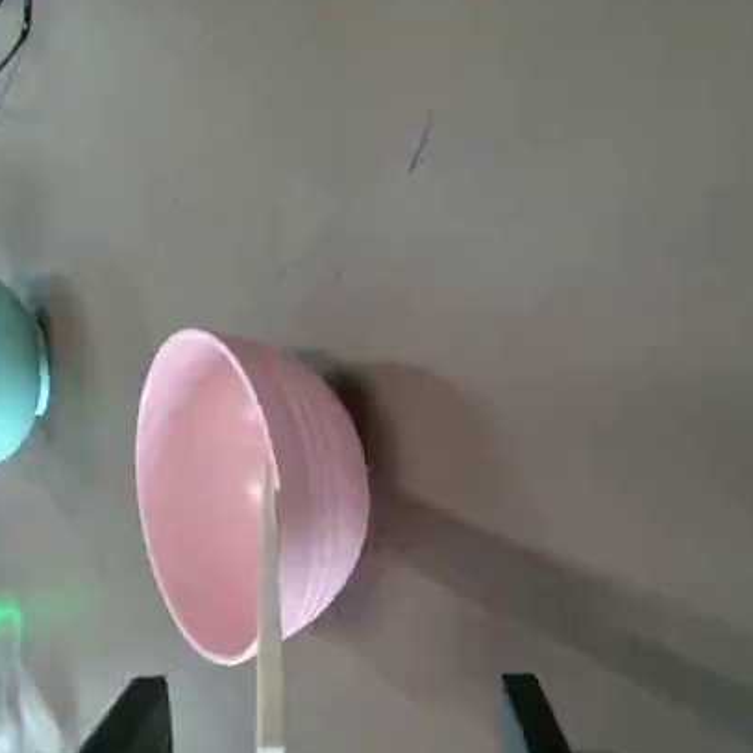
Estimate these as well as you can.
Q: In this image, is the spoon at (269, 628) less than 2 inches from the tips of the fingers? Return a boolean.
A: true
